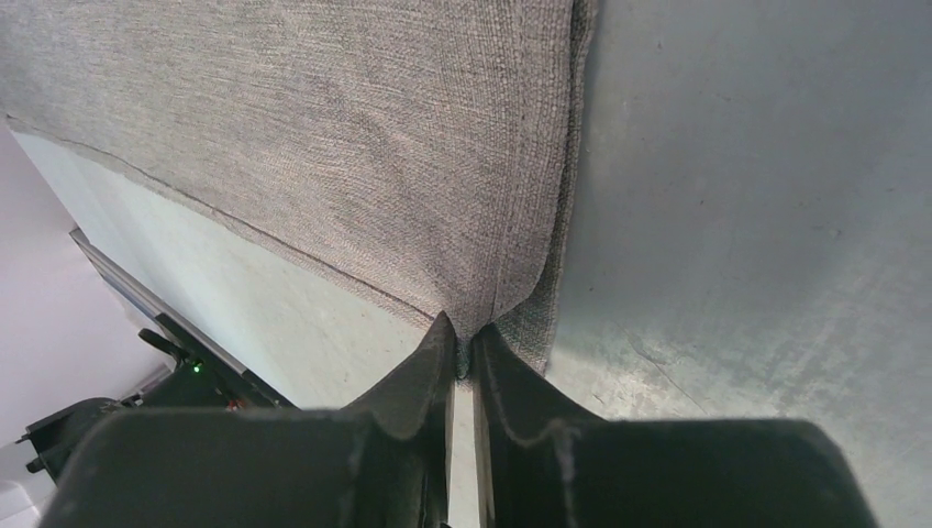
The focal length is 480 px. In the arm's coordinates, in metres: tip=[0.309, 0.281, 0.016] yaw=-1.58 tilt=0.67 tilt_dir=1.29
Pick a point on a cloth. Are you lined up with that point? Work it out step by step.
Cloth: at (357, 125)
Going straight down, the gripper lands at: (471, 311)
Gap right in the picture: about -0.037 m
Gap up in the picture: about 0.054 m
Picture right, in the arm's axes = (cos(yaw), sin(yaw)) = (cos(-1.58), sin(-1.58)) = (-0.009, -1.000)
Picture up, in the arm's axes = (-sin(yaw), cos(yaw)) = (1.000, -0.009)
Move = gap right * picture right + gap up * picture up = -0.037 * (-0.009, -1.000) + 0.054 * (1.000, -0.009) = (0.054, 0.037) m
New position = tip + move = (0.309, 0.281) + (0.054, 0.037) = (0.363, 0.318) m
Distance to move = sqrt(0.054^2 + 0.037^2) = 0.065 m
Lined up (within 0.02 m)? 0.065 >= 0.02, so no
